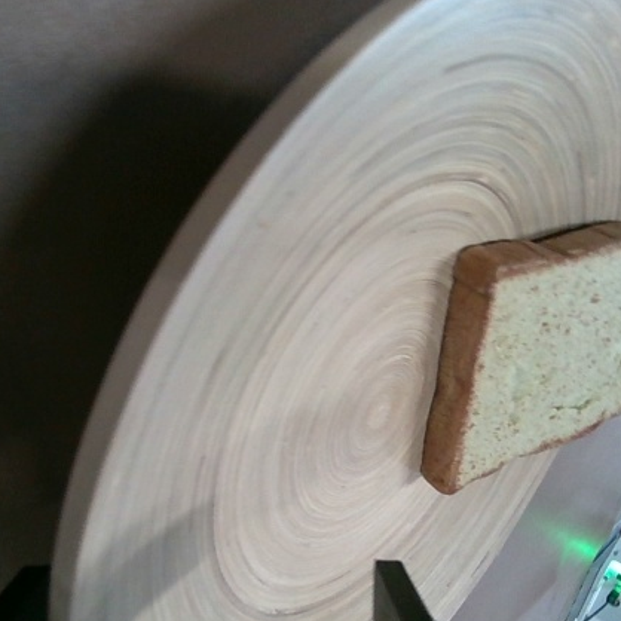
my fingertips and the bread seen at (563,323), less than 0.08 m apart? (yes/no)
no
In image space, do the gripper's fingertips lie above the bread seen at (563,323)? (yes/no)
no
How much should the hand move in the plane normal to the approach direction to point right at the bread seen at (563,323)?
right: 0.141 m, up: 0.071 m
